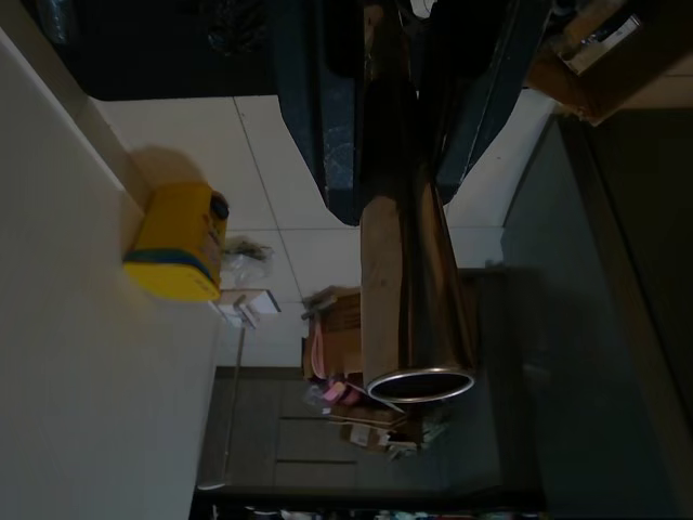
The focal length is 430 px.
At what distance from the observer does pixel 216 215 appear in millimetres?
1097

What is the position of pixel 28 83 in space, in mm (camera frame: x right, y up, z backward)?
(-542, 316, -734)

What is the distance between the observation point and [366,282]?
0.247 feet

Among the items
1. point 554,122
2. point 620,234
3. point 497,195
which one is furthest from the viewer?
point 497,195

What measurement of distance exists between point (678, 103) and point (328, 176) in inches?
41.96

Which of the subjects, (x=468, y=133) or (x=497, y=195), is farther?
(x=497, y=195)

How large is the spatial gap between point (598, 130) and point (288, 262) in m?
0.90

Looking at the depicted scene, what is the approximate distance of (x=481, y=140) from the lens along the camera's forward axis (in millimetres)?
75

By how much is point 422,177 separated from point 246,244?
1.24 metres

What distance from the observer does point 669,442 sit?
0.54m

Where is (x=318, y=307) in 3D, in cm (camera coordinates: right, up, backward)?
(-8.8, -14.0, -151.7)

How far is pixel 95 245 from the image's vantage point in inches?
34.60

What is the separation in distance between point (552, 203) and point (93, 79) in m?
0.94

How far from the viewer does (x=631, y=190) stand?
0.75m

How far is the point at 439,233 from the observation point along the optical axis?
74mm

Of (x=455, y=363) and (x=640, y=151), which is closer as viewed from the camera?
(x=455, y=363)

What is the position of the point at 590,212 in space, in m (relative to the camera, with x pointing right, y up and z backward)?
(0.430, 0.095, -0.739)

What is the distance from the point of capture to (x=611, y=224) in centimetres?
72.3

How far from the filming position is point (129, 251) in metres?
0.99

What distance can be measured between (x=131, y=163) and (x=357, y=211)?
3.503 ft

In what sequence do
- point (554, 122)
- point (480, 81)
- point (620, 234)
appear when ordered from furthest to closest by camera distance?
point (554, 122) → point (620, 234) → point (480, 81)

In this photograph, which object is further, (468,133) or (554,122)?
(554,122)

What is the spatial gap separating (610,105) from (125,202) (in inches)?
39.05
